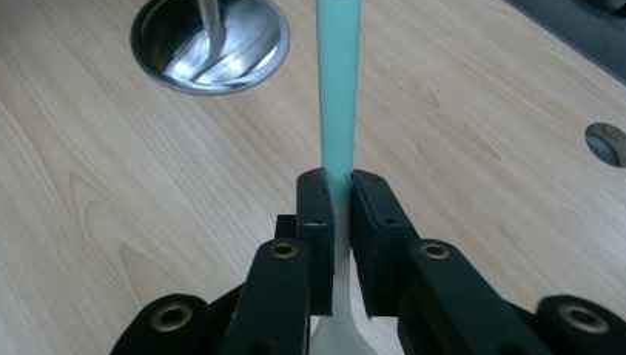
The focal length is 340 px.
Under 20 cm from the camera, the utensil at [336, 84]? Answer yes or no.

yes

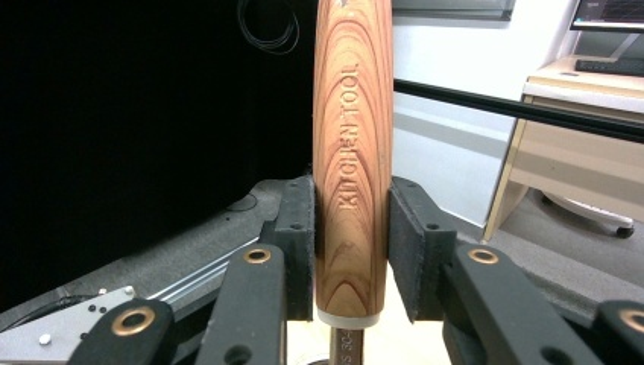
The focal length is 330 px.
Under 5 cm from the camera, the wooden-handled utensil at [353, 152]? Answer yes or no.

no

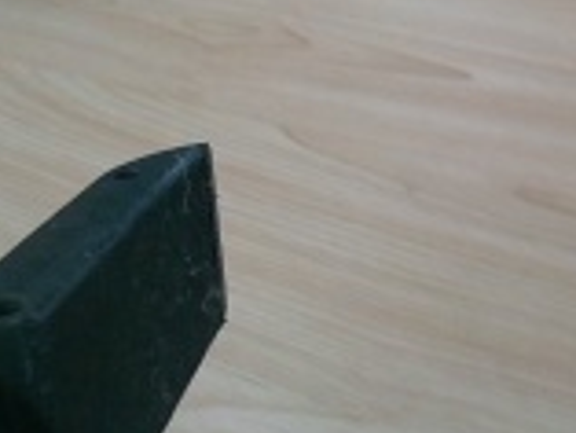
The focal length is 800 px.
Under 50 cm from the camera, the wooden table at [438, 174]? Answer yes or no.

yes

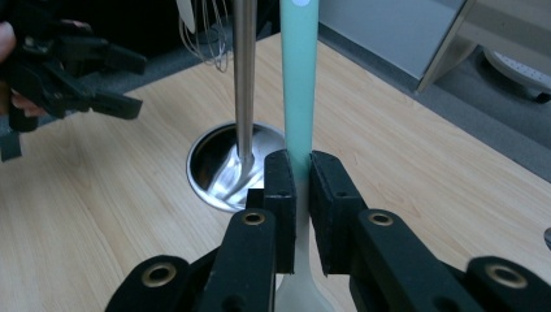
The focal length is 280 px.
Under 40 cm from the camera, the spot at pixel [48, 29]? Answer yes or no.

yes

